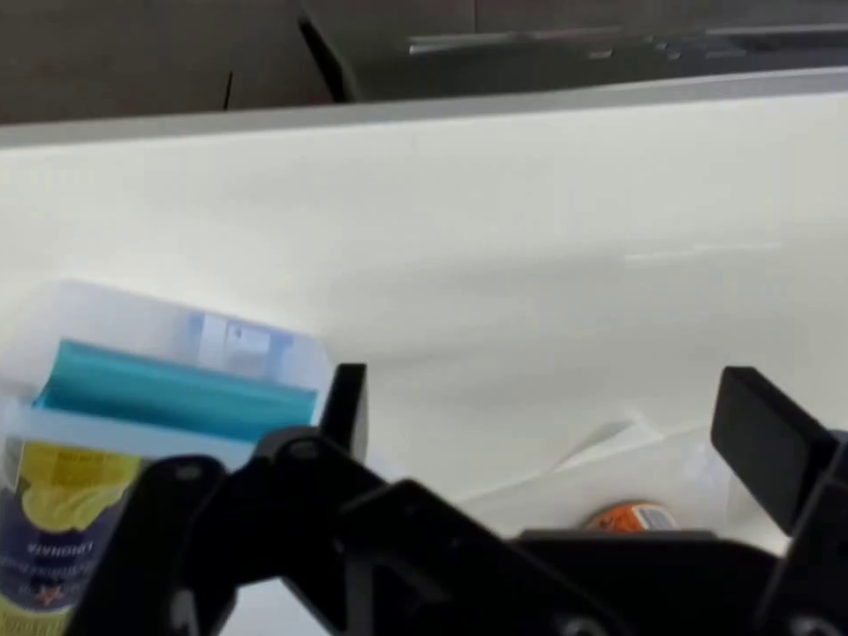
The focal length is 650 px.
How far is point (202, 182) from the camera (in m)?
0.289
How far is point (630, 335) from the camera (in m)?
0.384
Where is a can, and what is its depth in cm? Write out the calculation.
Pixel: (634, 518)
Edge pixels: (587, 521), (671, 514)
Size in pixels = √((671 − 587)² + (521 − 514)²) = 84 px
Real size ≈ 5.9 cm
Distance from the camera = focal length × real size / size in pixels = 650 × 5.9 / 84 = 45.7 cm
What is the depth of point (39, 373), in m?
0.315
